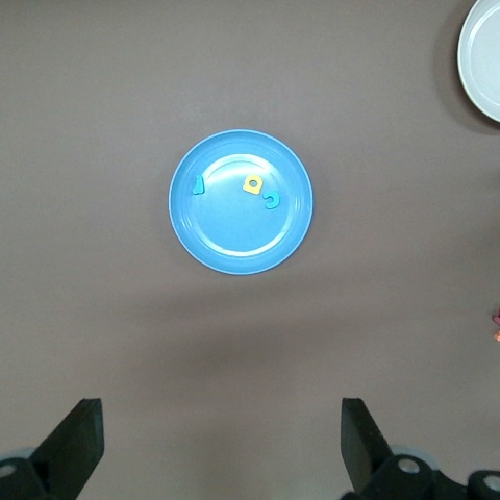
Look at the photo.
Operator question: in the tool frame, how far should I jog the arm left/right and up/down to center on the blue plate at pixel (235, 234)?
left by 1 cm / up by 5 cm

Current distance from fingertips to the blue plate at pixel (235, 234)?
42 cm

